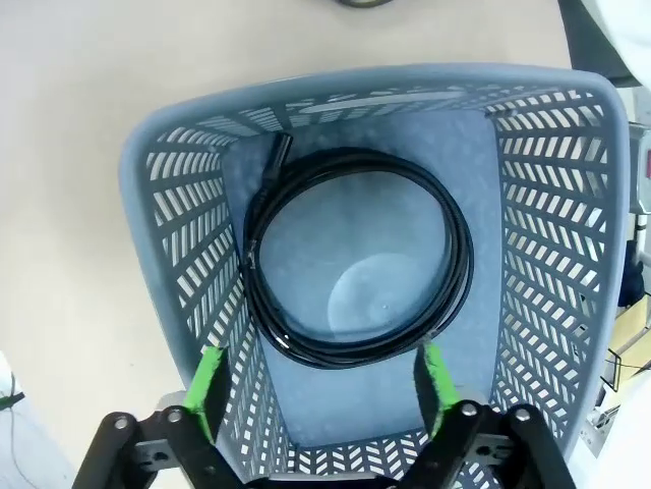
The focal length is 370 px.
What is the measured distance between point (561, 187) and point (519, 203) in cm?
5.0

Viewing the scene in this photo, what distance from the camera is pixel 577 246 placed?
17.8 cm

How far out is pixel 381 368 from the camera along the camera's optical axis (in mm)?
296

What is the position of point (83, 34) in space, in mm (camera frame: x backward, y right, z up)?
(-201, -184, 166)

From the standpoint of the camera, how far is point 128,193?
12.0 centimetres

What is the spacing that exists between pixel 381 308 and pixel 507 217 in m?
0.119

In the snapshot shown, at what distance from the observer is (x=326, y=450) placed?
31.2 centimetres

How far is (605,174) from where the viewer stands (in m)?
0.143

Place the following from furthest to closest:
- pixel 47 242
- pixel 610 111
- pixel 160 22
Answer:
pixel 47 242 > pixel 160 22 > pixel 610 111

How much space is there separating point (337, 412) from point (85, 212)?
0.886 ft

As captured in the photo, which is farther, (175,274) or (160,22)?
(160,22)

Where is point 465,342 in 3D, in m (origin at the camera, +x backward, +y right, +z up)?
(-0.295, 0.120, -0.078)

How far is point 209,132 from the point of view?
16.6 cm

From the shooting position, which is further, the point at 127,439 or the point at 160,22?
the point at 160,22

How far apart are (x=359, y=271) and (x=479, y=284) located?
100 mm

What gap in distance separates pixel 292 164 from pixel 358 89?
121mm

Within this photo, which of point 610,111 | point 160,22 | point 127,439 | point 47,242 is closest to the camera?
point 127,439

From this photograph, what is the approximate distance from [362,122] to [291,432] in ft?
0.885

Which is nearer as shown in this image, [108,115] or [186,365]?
[186,365]

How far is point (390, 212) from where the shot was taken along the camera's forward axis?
0.257 meters

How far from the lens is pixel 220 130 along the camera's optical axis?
0.168 meters

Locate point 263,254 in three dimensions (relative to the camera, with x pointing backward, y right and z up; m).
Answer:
(-0.259, -0.044, -0.001)

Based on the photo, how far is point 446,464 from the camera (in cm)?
8.2
